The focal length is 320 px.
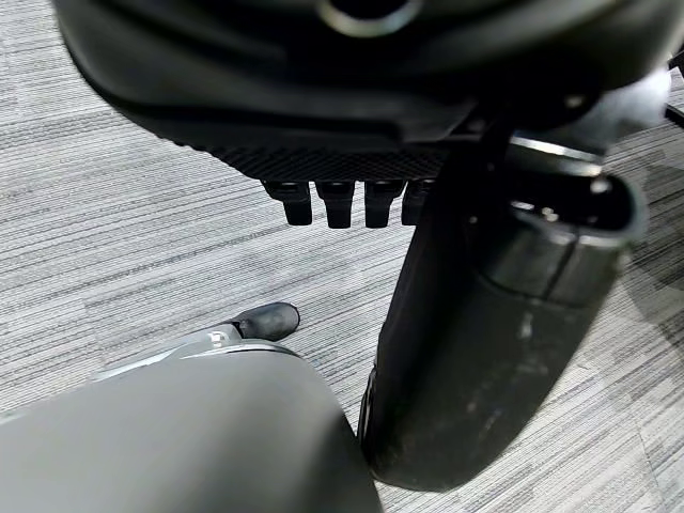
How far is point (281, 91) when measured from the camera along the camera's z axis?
0.048 meters

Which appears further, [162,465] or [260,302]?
[260,302]

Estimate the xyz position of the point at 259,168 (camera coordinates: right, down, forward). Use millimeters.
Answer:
(-25, -26, 80)

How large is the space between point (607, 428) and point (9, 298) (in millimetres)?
1175

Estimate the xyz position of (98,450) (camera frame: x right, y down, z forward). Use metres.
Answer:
(-0.059, 0.040, 0.073)

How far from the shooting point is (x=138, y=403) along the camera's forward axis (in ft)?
0.289

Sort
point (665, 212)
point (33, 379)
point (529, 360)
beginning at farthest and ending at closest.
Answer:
1. point (665, 212)
2. point (33, 379)
3. point (529, 360)

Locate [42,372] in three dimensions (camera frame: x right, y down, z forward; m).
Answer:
(-0.481, 0.152, 0.486)

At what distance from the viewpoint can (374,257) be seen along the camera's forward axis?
0.651 meters

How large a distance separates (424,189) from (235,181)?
55.2 cm

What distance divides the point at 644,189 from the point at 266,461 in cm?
126.1

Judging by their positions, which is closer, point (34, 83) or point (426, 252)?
point (426, 252)

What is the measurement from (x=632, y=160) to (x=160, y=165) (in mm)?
1257

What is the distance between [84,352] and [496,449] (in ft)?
2.086

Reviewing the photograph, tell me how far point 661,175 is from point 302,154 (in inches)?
53.73

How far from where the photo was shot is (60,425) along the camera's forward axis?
0.267 ft

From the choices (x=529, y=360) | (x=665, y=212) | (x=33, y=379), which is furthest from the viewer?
(x=665, y=212)

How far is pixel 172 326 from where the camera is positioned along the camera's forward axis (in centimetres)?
52.9

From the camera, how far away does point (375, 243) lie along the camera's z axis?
0.656m

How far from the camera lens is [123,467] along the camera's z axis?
6.8 cm

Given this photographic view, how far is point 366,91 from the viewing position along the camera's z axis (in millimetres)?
47

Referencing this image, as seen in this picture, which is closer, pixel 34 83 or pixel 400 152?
pixel 400 152

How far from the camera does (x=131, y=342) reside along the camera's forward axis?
1.691 ft
